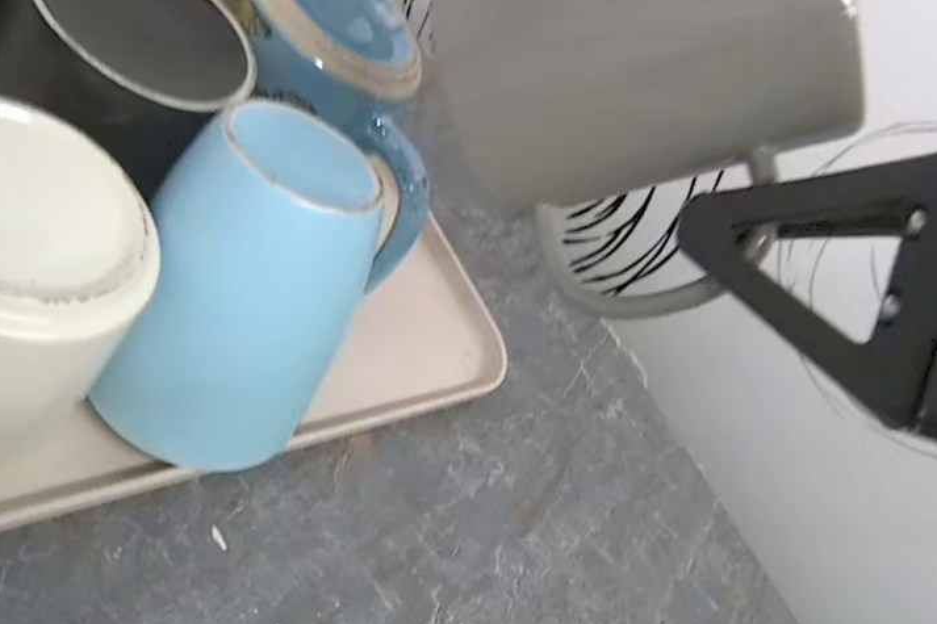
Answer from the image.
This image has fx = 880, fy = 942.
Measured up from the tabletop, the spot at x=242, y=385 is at 5.3 centimeters.
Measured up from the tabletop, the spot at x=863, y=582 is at 2.2 centimeters.
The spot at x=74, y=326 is 8.2 centimeters above the tabletop.
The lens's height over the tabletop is 28.1 centimeters.
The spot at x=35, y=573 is 0.0 centimeters above the tabletop.
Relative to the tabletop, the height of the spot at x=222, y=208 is 9.7 centimeters.
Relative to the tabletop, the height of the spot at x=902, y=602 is 3.7 centimeters.
